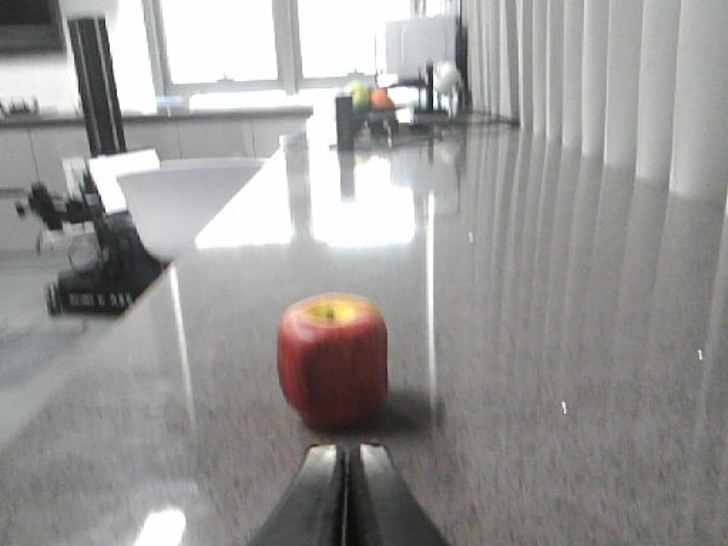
The gripper's remaining advance to be level with the apple at 331,334 is 0.27m.
